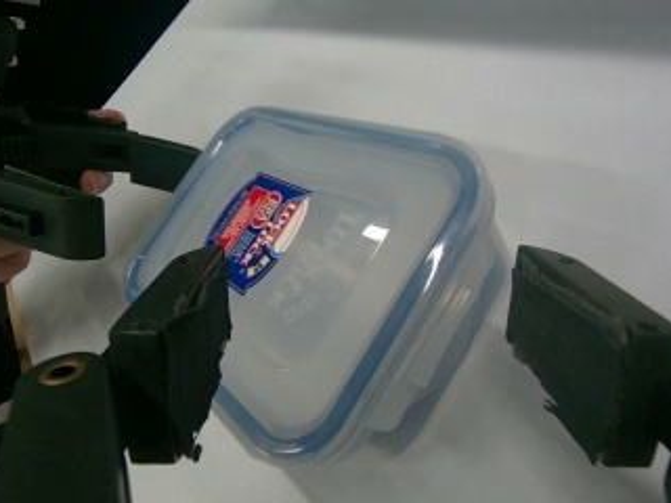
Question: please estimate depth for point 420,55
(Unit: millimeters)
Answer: About 222 millimeters.

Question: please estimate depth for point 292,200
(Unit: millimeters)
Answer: About 146 millimeters.

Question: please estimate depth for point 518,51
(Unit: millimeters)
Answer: About 189 millimeters.

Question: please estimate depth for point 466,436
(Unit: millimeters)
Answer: About 132 millimeters.

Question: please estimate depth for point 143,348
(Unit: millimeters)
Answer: About 65 millimeters.

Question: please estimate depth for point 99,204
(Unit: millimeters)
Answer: About 149 millimeters.

